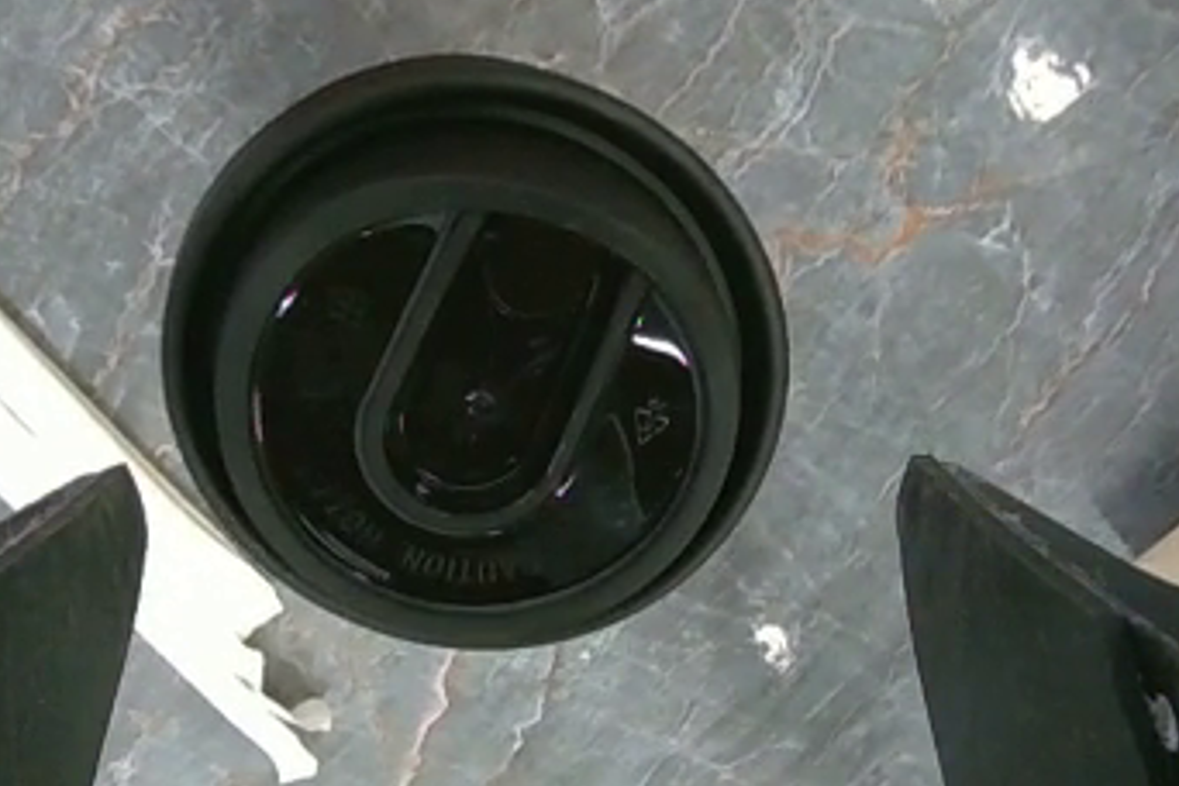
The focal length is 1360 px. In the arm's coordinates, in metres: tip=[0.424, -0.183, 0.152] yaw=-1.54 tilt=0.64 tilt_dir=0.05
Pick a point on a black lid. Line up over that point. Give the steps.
Black lid: at (480, 349)
Where the gripper would land: (526, 405)
Error right in the image ~ -0.006 m
Error up in the image ~ 0.008 m
Image right, in the arm's axes = (cos(yaw), sin(yaw)) = (cos(-1.54), sin(-1.54)) = (0.031, -1.000)
Image up, in the arm's axes = (-sin(yaw), cos(yaw)) = (1.000, 0.031)
Move = error right * image right + error up * image up = -0.006 * (0.031, -1.000) + 0.008 * (1.000, 0.031) = (0.008, 0.006) m
Target = tip + move = (0.424, -0.183) + (0.008, 0.006) = (0.432, -0.177) m
Length of the move = sqrt(0.008**2 + 0.006**2) = 0.010 m
Lined up to begin with (within 0.02 m)? 0.010 < 0.02, so yes
